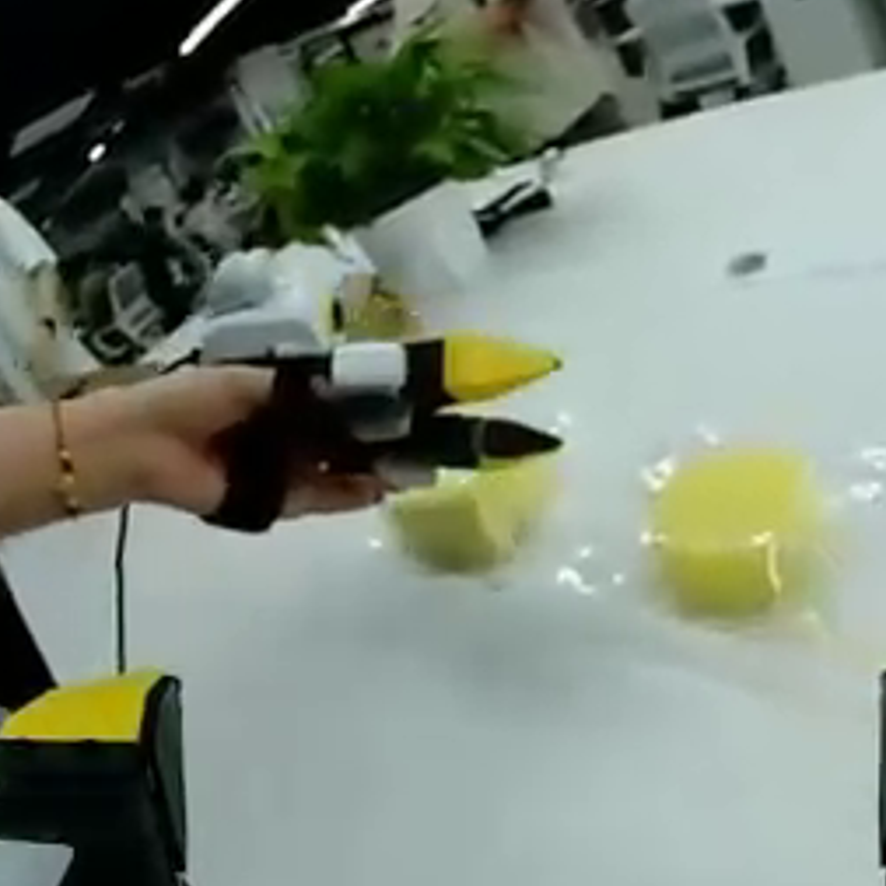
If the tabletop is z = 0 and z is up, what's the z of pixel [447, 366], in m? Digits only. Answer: 0.14
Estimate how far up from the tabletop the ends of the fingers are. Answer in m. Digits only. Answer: 0.16
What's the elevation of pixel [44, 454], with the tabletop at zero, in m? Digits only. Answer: 0.21
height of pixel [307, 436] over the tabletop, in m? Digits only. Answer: 0.14
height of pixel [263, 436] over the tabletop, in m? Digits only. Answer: 0.15
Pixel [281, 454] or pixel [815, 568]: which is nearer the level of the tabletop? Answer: pixel [815, 568]
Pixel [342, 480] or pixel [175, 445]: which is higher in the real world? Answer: pixel [175, 445]
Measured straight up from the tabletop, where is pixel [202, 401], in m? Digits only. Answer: 0.18
